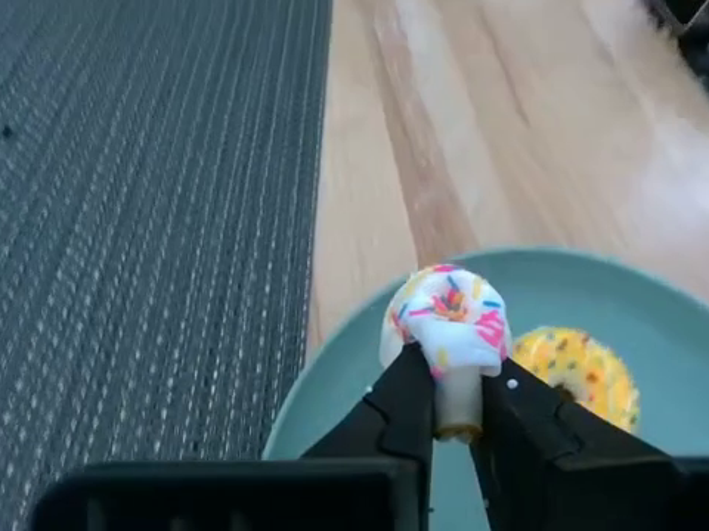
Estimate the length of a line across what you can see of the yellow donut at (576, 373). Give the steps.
Real size ≈ 4.2 cm
Opposite edges: (527, 333), (638, 403)
Size in the image = sqrt((638 - 527)^2 + (403 - 333)^2) = 131 px
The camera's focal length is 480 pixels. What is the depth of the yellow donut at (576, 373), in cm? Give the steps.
Depth = focal length * real size / size in the image = 480 * 4.2 / 131 = 15.4 cm
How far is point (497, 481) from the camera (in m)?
0.08
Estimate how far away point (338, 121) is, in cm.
23.6
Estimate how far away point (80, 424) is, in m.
0.15
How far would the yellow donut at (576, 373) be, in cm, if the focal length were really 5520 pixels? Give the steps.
Depth = focal length * real size / size in the image = 5520 * 4.2 / 131 = 177.0 cm
